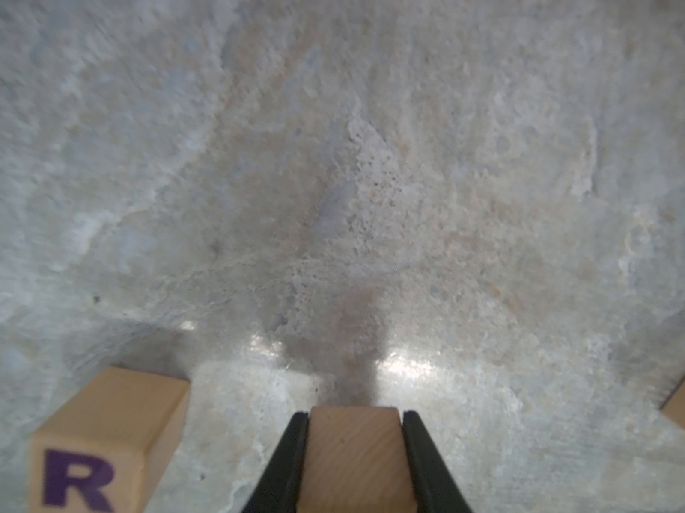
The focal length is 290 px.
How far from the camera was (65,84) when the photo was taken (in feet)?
0.277

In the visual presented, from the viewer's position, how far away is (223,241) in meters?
0.097

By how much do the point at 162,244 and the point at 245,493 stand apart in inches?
4.15

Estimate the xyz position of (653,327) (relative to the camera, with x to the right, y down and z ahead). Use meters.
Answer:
(0.132, 0.028, 0.115)

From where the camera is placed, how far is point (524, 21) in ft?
0.280

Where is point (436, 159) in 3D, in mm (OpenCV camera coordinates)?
(31, -30, 94)

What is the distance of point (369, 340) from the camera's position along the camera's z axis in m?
0.110

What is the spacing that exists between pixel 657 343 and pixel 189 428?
19.9cm

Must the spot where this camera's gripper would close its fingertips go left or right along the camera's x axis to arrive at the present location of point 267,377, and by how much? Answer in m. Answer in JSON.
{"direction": "left", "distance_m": 0.033}

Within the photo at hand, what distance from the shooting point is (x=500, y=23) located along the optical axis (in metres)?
0.085

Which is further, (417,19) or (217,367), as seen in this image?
(217,367)

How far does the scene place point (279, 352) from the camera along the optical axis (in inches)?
4.29

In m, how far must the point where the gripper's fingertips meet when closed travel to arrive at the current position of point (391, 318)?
0.036

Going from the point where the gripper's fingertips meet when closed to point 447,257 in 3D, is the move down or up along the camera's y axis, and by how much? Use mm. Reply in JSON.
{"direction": "up", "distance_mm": 51}

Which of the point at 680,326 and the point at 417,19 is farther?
the point at 680,326

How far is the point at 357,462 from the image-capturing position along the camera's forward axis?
0.074 meters

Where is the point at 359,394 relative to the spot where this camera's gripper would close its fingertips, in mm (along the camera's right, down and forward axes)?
(2, 0, 21)

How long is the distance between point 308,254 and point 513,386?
0.102 meters

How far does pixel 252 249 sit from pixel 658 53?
0.477ft

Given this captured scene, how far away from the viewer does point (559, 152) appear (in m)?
0.095

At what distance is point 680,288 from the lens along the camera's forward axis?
11.1cm

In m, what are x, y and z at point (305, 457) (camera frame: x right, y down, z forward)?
(-0.010, 0.050, 0.076)

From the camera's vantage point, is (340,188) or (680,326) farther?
(680,326)

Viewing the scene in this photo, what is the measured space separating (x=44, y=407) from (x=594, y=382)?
0.727ft

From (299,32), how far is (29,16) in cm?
7.0
